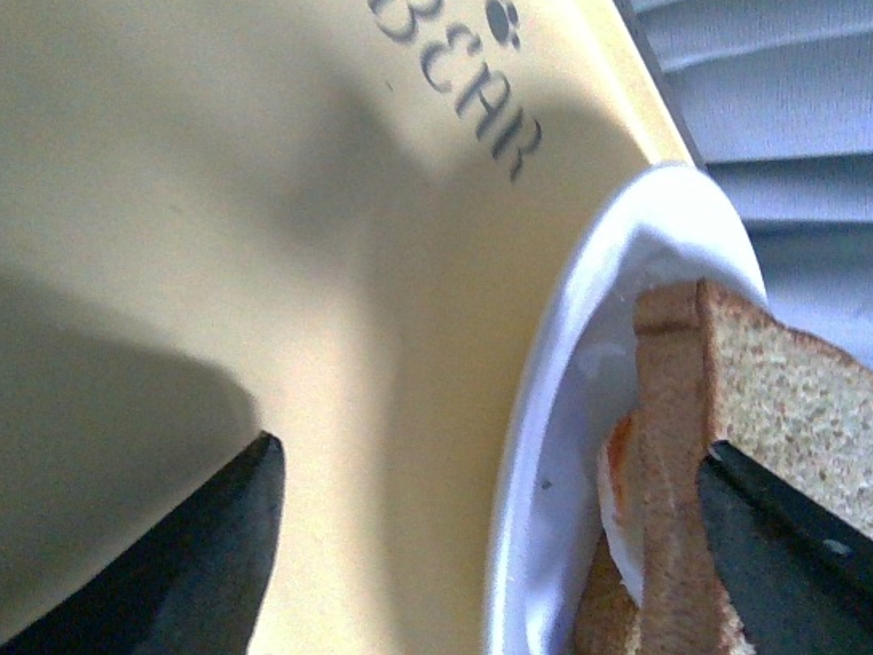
- wrist image vertical delta from the gripper axis to the plate at (671, 227): Up by 9 millimeters.
- wrist image vertical delta from the gripper axis to the egg slice at (621, 490): Down by 51 millimeters.
- the egg slice at (621, 490) left or right of hand: Right.
- forward distance from fingertips along the tool axis to the plate at (671, 227): 78 millimeters.
- sideways move to the plate at (671, 227): Right by 54 millimeters.
